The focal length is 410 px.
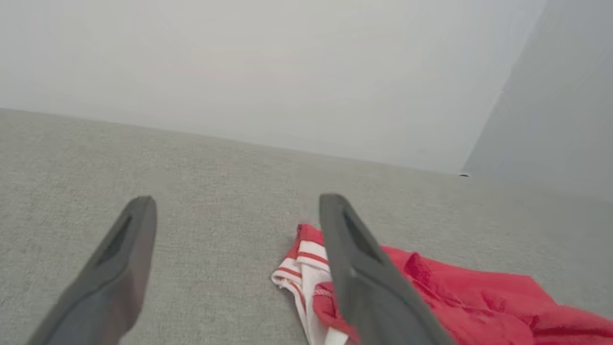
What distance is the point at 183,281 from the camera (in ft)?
0.87

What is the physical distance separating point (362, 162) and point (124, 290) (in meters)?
0.47

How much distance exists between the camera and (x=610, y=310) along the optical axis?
1.256 ft

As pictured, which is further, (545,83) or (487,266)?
(545,83)

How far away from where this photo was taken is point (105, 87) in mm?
647

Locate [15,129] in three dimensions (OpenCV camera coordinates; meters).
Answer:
(-0.303, -0.045, 0.383)

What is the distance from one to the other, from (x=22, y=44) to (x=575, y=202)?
854mm

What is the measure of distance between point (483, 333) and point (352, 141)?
0.60m

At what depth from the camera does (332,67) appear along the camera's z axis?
0.71 metres

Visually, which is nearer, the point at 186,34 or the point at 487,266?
the point at 487,266

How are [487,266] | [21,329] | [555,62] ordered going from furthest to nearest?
[555,62] → [487,266] → [21,329]

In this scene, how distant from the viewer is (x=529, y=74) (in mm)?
820

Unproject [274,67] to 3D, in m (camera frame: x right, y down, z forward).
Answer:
(-0.055, -0.180, 0.693)

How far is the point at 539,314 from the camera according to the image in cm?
24.7

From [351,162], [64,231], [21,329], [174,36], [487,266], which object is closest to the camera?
[21,329]

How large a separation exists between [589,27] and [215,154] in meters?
0.67

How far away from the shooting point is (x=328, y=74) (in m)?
0.72

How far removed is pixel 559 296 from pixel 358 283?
1.208 ft

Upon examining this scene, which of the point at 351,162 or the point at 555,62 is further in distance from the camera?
the point at 555,62

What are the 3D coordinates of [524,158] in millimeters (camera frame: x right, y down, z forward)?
(398, -26, 811)

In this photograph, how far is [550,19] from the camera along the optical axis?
0.76 meters

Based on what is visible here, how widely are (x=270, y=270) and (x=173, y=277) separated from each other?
0.231ft

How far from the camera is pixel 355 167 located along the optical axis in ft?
1.70
